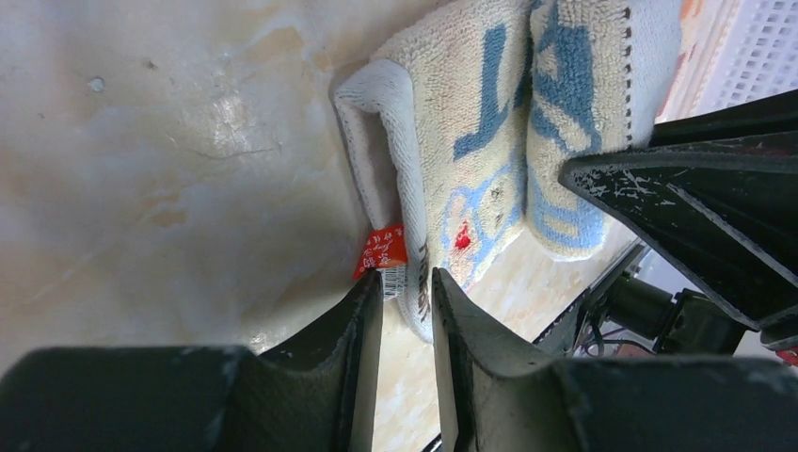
Before grasping the towel seen at (605, 41), does the gripper need to go left? (yes/no)
No
How far sideways must you move the gripper to be aligned with the red tag seen at (383, 254)? Use inches.
left by 0.3
